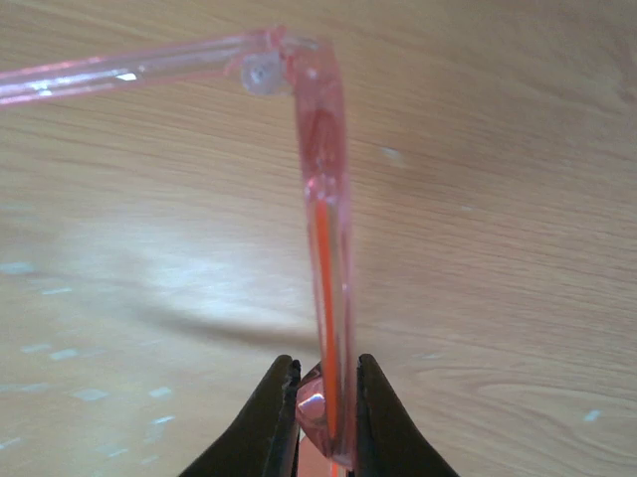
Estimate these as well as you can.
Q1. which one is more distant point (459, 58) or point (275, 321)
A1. point (275, 321)

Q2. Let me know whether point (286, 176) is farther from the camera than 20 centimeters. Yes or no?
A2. No.

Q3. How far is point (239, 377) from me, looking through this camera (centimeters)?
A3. 17.7

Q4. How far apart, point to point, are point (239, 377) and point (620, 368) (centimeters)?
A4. 16.0

